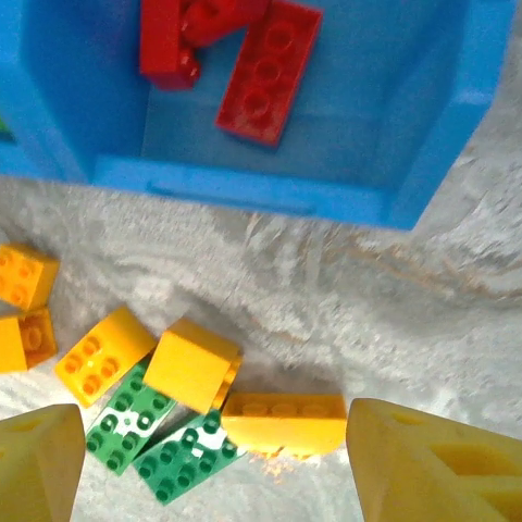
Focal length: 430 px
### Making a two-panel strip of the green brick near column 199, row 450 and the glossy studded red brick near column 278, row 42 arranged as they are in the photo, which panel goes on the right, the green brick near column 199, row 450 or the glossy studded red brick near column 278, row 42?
The glossy studded red brick.

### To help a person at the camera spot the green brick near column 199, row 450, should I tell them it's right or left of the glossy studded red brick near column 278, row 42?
Left.

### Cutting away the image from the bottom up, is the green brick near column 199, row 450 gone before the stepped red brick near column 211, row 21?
Yes.

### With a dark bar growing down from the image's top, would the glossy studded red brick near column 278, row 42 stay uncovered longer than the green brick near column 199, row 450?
No.

